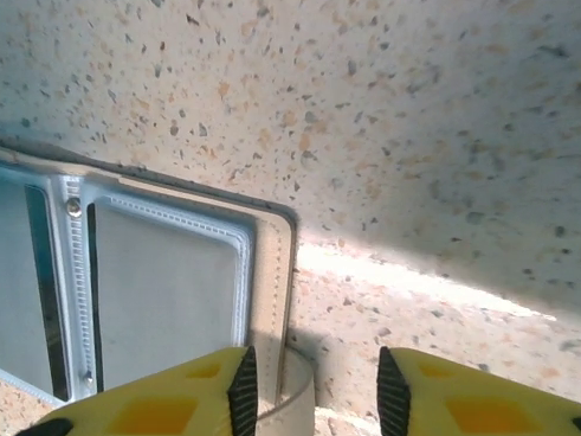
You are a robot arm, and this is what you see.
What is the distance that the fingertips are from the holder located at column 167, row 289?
2.6 inches
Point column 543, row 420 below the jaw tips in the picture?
yes
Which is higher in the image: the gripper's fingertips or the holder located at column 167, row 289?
the holder located at column 167, row 289
